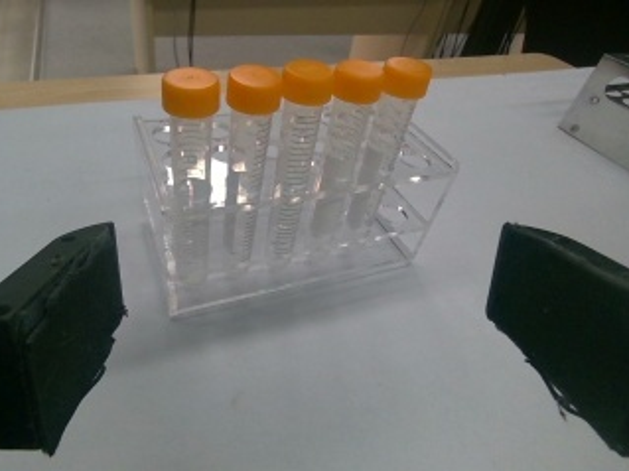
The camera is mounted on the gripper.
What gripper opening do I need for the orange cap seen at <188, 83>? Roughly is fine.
~2 centimeters.

